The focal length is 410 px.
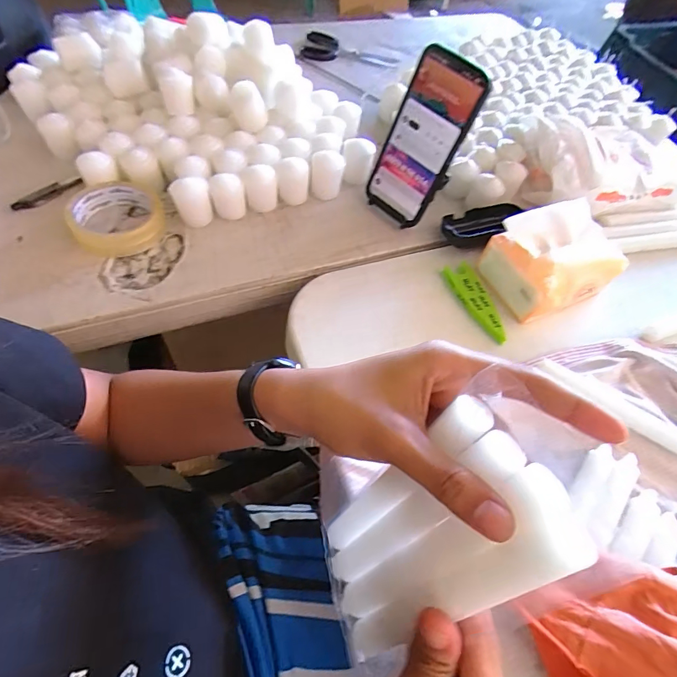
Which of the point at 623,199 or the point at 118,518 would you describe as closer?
the point at 118,518

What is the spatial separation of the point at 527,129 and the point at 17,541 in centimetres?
63.2

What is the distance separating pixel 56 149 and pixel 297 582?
0.568 metres

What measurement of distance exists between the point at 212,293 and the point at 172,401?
0.507 feet

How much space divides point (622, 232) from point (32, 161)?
73.3 cm

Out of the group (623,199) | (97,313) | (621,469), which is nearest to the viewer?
(621,469)

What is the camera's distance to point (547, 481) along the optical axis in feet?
0.539

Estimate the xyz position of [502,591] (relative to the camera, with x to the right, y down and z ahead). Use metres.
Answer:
(0.067, 0.103, 0.166)

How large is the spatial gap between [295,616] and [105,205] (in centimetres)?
48.2

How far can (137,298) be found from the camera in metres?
0.403

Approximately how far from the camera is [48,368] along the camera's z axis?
0.275 metres

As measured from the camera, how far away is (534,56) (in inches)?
28.48

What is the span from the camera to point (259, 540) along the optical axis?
43.3 centimetres

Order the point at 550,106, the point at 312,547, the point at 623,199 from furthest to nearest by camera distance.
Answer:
the point at 550,106, the point at 623,199, the point at 312,547

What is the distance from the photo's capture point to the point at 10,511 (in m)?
0.191

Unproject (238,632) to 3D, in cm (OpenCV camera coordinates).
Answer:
(-9.2, 27.0, 37.2)

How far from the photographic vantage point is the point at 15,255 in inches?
16.39

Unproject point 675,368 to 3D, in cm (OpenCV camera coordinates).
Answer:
(33.7, 3.0, 40.5)

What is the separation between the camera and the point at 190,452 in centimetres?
31.8

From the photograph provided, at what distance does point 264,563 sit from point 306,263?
0.318 m

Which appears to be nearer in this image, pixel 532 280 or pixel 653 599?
pixel 653 599

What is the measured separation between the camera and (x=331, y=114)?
522 millimetres

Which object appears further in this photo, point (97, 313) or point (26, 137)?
point (26, 137)
